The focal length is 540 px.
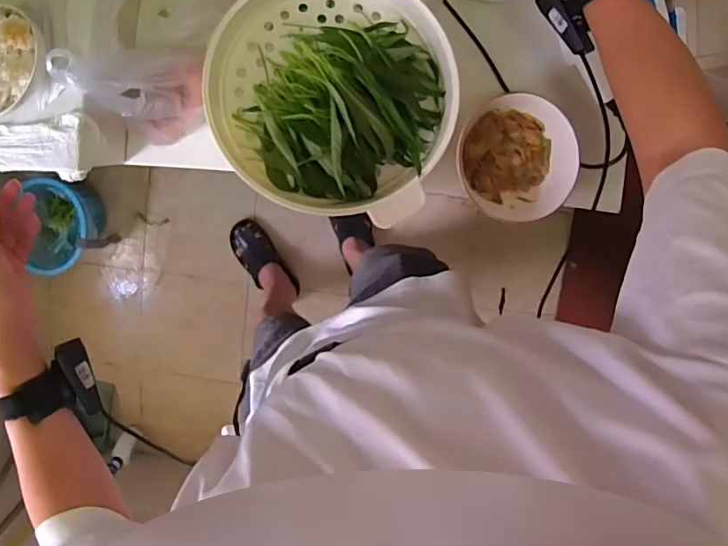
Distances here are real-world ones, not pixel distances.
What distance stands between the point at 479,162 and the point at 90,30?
0.45 meters

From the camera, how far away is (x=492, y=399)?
30.9 cm

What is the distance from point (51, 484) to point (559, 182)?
2.011 feet

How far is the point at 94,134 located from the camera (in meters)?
0.49

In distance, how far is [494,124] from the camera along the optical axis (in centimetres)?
61.1

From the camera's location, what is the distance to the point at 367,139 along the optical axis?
563 mm

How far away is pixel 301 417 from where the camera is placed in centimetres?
39.5

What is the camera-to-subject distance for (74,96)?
463 millimetres

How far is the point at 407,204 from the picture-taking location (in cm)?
59.0

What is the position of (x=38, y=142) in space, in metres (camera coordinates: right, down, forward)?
(-0.331, -0.134, 0.470)

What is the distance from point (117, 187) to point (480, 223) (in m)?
0.92

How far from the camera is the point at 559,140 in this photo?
60.4 cm

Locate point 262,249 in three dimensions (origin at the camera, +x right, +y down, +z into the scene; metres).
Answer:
(-0.240, -0.055, 1.269)

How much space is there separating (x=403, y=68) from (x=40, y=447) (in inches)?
21.27

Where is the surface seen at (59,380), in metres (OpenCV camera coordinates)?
(-0.264, 0.098, 0.415)

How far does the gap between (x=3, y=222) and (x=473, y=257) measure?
44.74 inches

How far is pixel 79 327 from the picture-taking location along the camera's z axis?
4.229 ft
